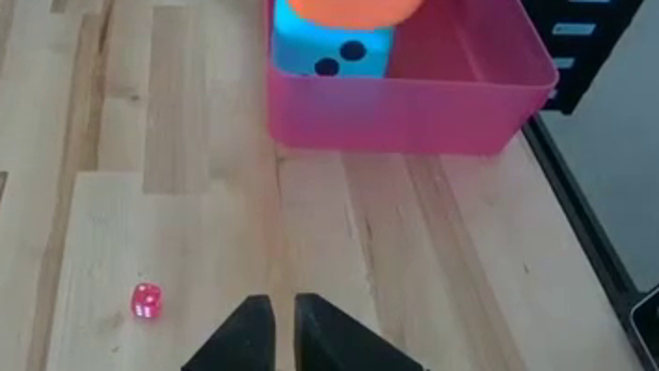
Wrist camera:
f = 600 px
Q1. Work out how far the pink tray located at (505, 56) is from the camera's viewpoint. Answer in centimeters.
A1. around 47.0 centimeters

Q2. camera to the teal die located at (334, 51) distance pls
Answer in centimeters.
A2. around 41.1 centimeters

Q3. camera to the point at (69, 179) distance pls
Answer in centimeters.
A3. around 36.8 centimeters

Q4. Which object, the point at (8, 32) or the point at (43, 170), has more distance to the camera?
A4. the point at (8, 32)

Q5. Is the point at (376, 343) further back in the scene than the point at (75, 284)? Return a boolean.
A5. false

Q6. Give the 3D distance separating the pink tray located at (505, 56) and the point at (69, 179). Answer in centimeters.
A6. around 32.2 centimeters

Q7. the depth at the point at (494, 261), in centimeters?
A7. around 38.6 centimeters

